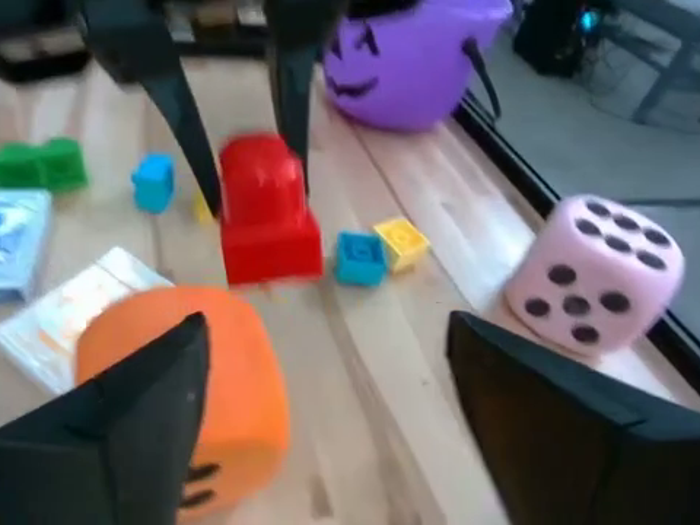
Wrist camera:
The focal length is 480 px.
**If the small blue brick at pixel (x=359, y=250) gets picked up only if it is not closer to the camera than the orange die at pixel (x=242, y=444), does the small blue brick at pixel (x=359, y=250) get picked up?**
Yes.

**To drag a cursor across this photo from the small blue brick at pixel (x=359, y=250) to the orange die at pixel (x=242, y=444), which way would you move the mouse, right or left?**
Left.

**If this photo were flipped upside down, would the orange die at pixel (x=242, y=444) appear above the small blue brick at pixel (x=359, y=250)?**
Yes.

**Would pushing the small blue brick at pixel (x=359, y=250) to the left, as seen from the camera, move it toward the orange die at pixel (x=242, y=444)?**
Yes.

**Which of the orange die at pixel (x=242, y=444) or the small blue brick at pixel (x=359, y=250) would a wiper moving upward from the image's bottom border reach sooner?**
The orange die.

